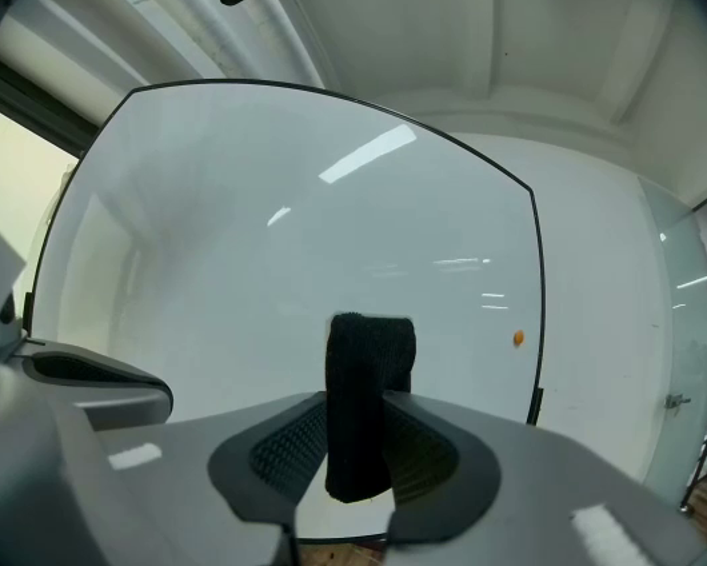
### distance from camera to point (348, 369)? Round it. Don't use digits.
Ten centimetres.

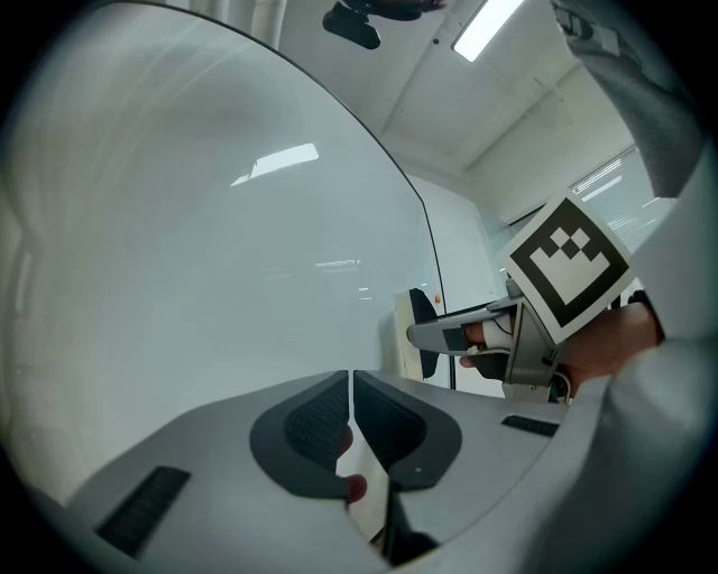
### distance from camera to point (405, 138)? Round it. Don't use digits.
One hundred eighty-two centimetres.

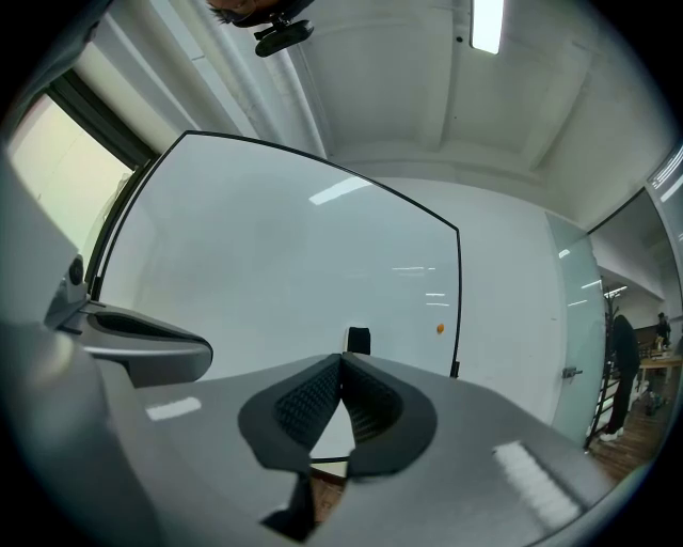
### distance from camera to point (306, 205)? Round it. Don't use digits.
Forty-three centimetres.

